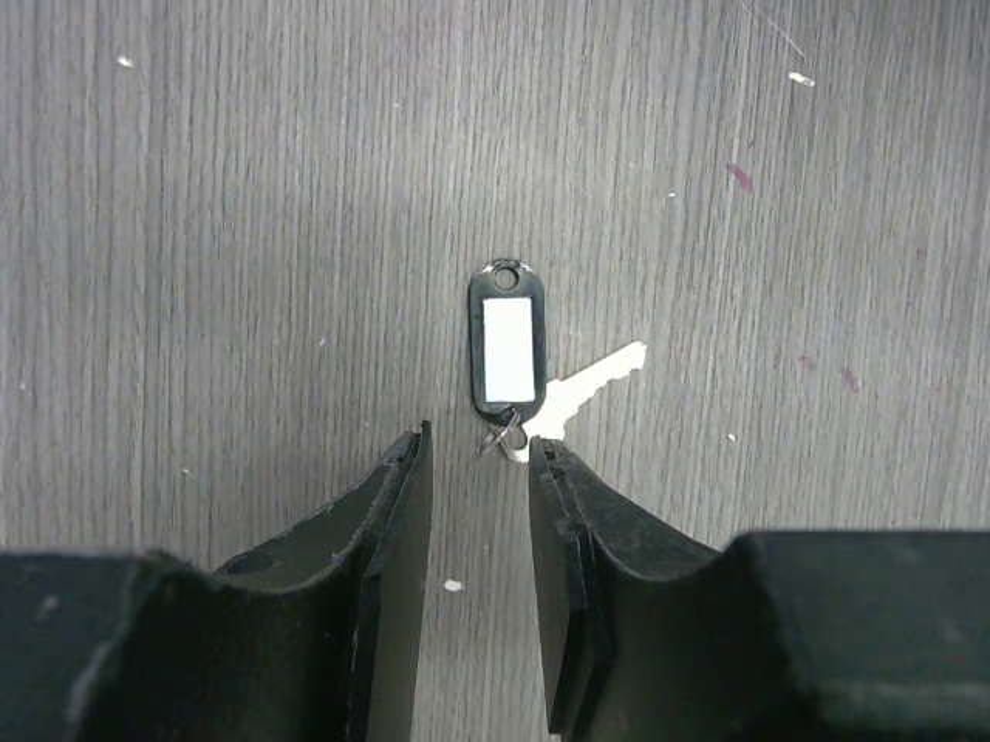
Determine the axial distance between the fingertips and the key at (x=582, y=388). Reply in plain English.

In the gripper's forward direction, the gap from the tips to the key at (x=582, y=388) measures 31 mm.

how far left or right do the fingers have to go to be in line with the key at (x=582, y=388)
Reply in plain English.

The off-center distance of the key at (x=582, y=388) from the gripper centerline is 29 mm right.

